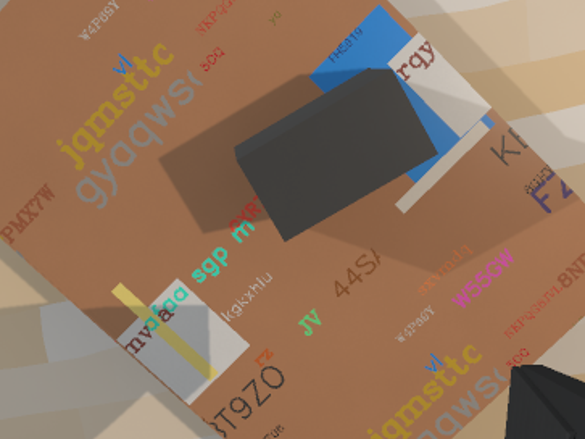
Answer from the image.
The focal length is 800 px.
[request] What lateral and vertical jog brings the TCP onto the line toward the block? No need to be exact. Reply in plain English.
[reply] To face the block head-on, the hand should translate 3 cm right and 4 cm up.
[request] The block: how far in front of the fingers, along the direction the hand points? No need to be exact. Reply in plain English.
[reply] Looking down the gripper's axis, the fingertips are behind the block by 6 cm.
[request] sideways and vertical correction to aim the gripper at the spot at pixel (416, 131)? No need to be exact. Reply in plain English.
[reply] Lining the jaws up with the spot at pixel (416, 131) requires a translation of 5 cm right and 4 cm up.
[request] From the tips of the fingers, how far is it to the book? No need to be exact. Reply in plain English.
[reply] The book sits 9 cm from the gripper's fingertips.
